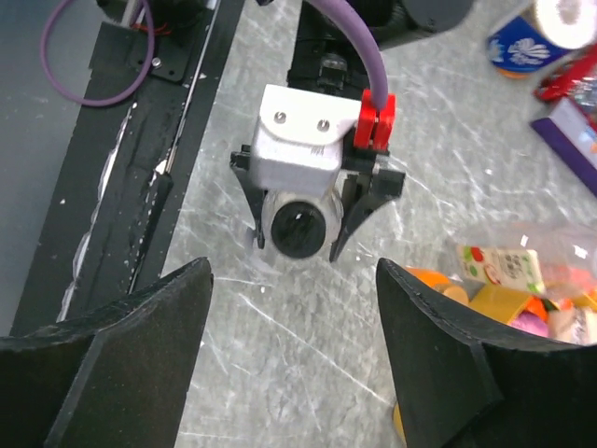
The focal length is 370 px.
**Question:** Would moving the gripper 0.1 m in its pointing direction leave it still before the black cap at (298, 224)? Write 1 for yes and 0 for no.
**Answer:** 0

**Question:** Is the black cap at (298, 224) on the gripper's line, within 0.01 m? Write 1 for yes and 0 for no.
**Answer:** 0

